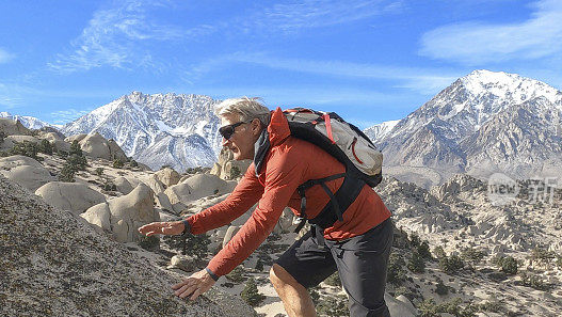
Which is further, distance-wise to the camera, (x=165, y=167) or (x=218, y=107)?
(x=165, y=167)

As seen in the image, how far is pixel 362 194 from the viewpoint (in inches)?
152

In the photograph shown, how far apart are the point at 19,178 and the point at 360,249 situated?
35952 millimetres

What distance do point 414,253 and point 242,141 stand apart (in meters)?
43.7

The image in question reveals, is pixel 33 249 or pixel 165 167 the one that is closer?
pixel 33 249

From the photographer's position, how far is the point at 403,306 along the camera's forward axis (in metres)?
24.4

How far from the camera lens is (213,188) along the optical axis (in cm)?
4720

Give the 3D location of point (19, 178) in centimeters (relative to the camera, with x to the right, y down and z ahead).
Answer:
(-1832, 147, 3436)

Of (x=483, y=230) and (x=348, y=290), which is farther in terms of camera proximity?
(x=483, y=230)

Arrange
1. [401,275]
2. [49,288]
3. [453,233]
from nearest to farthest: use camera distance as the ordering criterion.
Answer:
1. [49,288]
2. [401,275]
3. [453,233]

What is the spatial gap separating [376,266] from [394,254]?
4148cm

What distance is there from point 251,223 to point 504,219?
82795mm

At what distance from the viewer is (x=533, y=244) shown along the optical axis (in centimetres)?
6783

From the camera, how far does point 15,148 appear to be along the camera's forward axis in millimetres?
46981

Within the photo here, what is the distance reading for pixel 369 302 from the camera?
151 inches

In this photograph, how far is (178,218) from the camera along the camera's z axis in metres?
37.5

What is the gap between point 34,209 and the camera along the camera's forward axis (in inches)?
141

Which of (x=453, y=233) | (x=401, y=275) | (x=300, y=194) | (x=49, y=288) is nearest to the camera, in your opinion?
(x=49, y=288)

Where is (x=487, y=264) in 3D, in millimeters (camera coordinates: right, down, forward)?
(22618, 11532, 51006)

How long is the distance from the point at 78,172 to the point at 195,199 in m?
11.5

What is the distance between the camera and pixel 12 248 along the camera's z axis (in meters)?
3.21

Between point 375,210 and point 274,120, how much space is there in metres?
1.11

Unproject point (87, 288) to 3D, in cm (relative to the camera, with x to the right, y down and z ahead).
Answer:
(-131, 89, 326)
